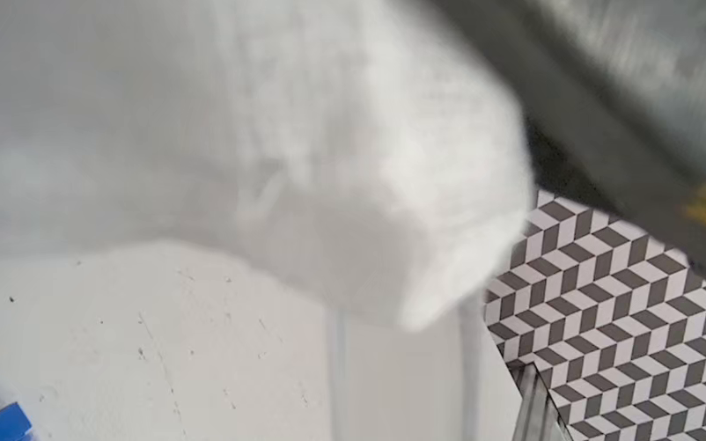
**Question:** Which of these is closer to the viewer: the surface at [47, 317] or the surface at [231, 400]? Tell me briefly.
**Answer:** Going with the surface at [47, 317].

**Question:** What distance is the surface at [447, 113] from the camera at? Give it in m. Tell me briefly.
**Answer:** It's roughly 0.044 metres from the lens.

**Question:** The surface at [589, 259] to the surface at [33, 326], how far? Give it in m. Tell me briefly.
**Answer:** Roughly 0.556 metres.

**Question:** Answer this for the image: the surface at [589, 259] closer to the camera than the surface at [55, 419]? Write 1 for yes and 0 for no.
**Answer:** 0

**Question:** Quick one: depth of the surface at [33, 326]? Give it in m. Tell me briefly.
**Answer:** Approximately 0.233 metres.

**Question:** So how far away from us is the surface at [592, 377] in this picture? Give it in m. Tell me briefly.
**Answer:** 0.663 metres.

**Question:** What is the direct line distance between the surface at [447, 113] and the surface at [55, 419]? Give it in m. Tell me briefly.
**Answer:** It comes to 0.232 metres.

